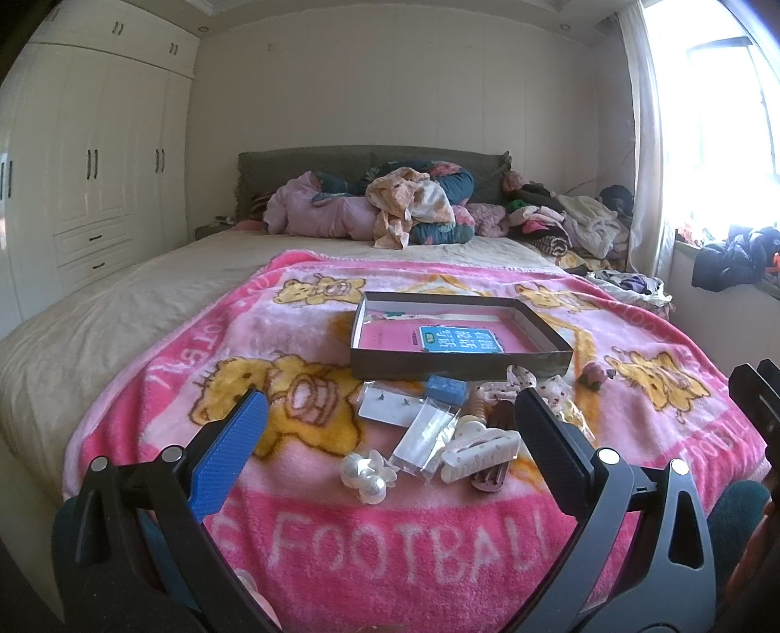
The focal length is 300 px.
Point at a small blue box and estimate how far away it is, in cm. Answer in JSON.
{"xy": [445, 390], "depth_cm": 30.3}
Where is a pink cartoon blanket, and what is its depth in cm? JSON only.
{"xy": [451, 559], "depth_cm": 15.9}
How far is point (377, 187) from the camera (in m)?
1.383
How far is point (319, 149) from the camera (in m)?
2.080
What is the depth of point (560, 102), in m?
1.862
